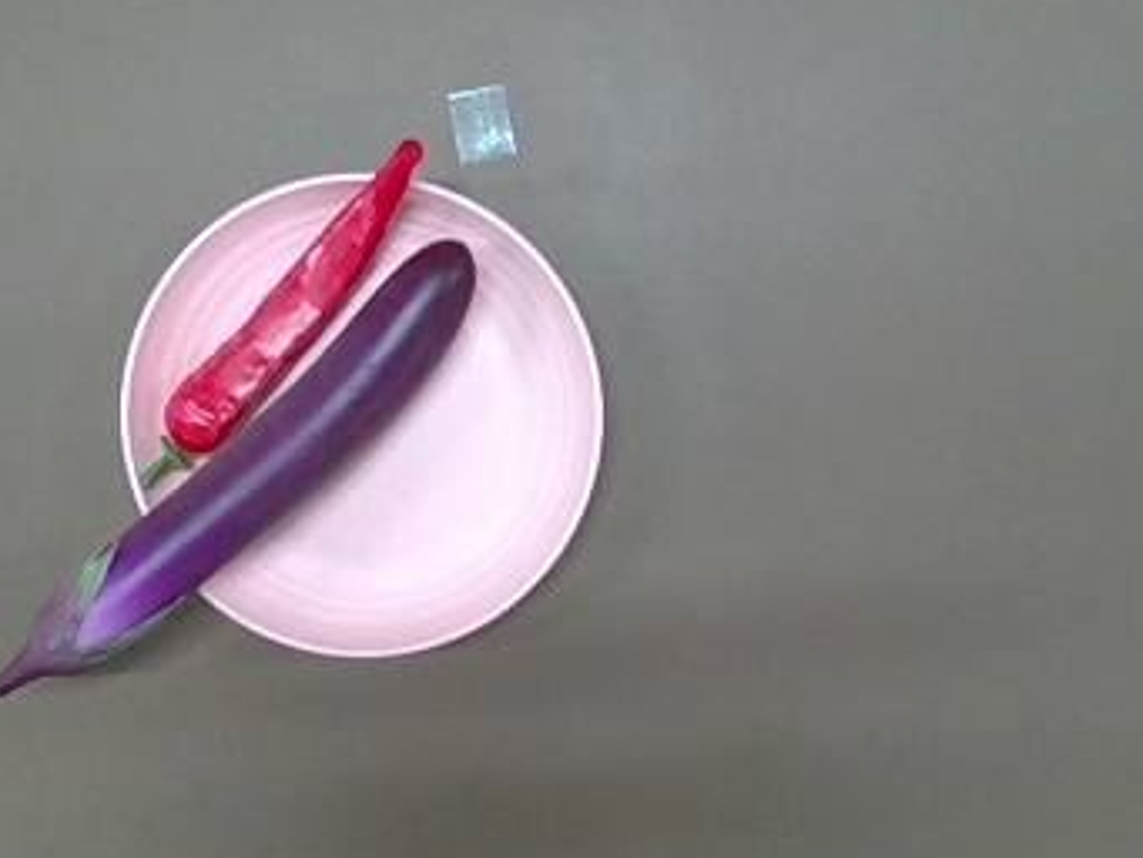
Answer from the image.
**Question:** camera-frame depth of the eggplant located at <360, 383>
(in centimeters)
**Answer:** 50.2 cm

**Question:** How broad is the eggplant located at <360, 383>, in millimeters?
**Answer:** 35 mm

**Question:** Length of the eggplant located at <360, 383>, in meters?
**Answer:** 0.242 m

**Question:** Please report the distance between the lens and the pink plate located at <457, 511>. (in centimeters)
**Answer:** 54.6 cm

